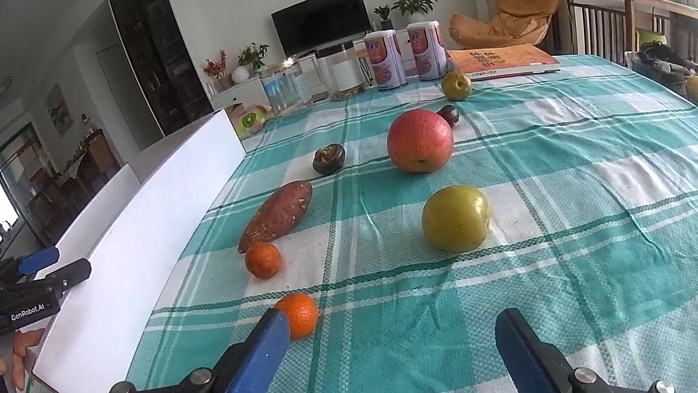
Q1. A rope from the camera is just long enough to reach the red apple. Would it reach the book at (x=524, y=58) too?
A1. no

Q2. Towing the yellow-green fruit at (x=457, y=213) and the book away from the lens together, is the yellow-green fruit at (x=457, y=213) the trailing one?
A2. yes

